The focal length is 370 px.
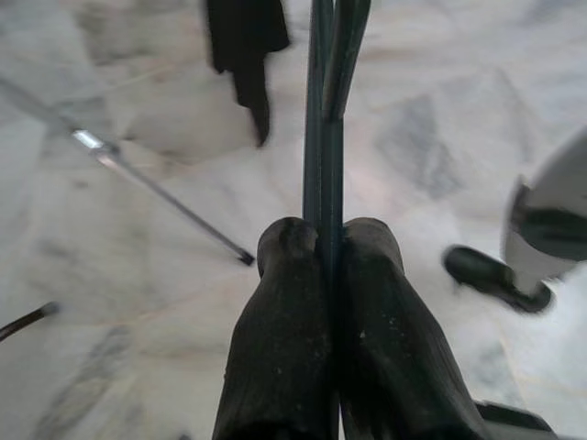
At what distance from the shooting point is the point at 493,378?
63.5 centimetres

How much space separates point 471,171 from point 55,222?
939 mm

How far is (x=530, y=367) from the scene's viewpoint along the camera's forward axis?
631mm

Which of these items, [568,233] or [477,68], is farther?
[477,68]

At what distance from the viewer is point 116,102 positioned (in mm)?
925

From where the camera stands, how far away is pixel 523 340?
646 millimetres

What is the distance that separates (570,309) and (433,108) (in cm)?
48.0

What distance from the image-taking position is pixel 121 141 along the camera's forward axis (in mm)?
889

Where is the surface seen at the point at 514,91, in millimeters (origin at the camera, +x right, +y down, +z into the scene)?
(489, -298, 813)

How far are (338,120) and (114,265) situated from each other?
0.83m

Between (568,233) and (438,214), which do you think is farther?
(438,214)

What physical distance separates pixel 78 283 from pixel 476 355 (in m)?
0.83

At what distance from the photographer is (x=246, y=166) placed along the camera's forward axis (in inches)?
32.82

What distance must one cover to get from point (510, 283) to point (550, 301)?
8.5cm

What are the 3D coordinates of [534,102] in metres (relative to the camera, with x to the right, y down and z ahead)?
(0.526, -0.269, 0.801)

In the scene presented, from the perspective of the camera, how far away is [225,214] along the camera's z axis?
809 mm

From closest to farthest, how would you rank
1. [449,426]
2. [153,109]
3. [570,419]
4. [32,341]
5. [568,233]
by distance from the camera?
[449,426] < [568,233] < [570,419] < [32,341] < [153,109]

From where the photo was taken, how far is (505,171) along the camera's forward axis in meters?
0.75

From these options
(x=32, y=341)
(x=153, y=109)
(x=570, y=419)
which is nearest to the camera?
(x=570, y=419)

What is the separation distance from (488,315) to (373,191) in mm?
319

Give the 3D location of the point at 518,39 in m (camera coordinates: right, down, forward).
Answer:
(0.532, -0.441, 0.866)

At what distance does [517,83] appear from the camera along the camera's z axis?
82.1 cm

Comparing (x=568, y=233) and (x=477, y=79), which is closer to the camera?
(x=568, y=233)
